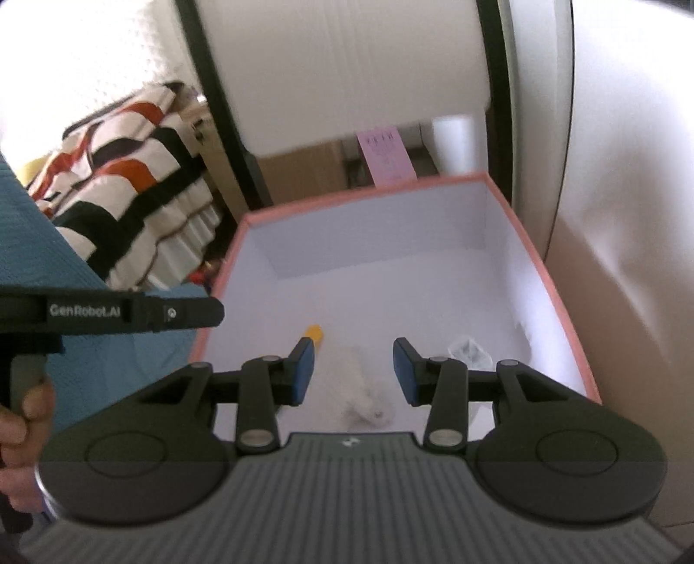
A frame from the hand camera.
(1) Checking: how far is the spot at pixel (x=235, y=35) from my camera right now (inches)? Just the number.
Solution: 10.4
(2) How far back from the lens is the spot at pixel (x=576, y=421) (inches)? Just the number.
Solution: 2.0
(3) Which of the spot at pixel (x=459, y=334) and the spot at pixel (x=179, y=191) is at the front, depth-wise?
Solution: spot at pixel (x=459, y=334)
(4) Judge whether the spot at pixel (x=482, y=283) lies more than 30in away from the camera.
Solution: no
(5) Work out which of the spot at pixel (x=340, y=35) and the spot at pixel (x=459, y=426) is closer to the camera.
Solution: spot at pixel (x=459, y=426)
(6) how far apart the spot at pixel (x=340, y=35) and the spot at pixel (x=459, y=334)
Answer in inches. Just the number.
Solution: 13.8
